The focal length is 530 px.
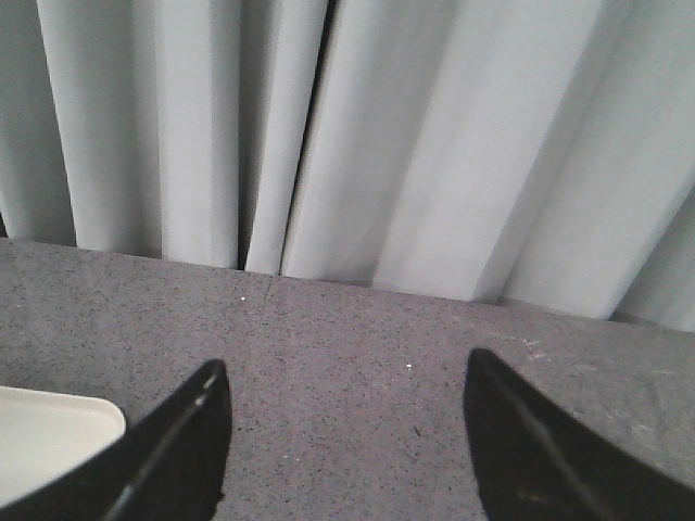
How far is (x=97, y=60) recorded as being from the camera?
1.686ft

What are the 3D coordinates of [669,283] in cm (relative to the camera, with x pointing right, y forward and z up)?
(39.6, 65.7, -4.4)

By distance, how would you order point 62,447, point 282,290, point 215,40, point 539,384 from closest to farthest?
point 62,447
point 215,40
point 539,384
point 282,290

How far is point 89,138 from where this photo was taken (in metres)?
0.554

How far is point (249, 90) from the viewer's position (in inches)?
21.03

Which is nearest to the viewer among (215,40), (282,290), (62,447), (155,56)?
(62,447)

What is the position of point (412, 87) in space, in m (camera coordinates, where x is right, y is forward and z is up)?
(0.068, 0.533, 0.160)

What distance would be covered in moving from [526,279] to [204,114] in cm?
43.1

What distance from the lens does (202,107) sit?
516 millimetres

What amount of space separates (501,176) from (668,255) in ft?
0.830

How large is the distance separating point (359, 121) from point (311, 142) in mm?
54

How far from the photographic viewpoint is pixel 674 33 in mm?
486

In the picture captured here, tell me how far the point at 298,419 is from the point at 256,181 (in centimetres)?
25.2

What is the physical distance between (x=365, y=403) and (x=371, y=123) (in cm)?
27.6

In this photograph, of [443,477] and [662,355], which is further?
[662,355]

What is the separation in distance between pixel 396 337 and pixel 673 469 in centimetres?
28.6

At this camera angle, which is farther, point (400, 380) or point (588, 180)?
point (588, 180)

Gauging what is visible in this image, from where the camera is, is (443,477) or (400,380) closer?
(443,477)

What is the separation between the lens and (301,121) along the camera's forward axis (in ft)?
1.724

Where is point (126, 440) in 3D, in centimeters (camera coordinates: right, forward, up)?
(-3.3, 8.1, -2.9)

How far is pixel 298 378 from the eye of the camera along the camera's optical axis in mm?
527

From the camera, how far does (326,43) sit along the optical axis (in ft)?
1.645

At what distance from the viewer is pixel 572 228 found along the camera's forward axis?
617 millimetres
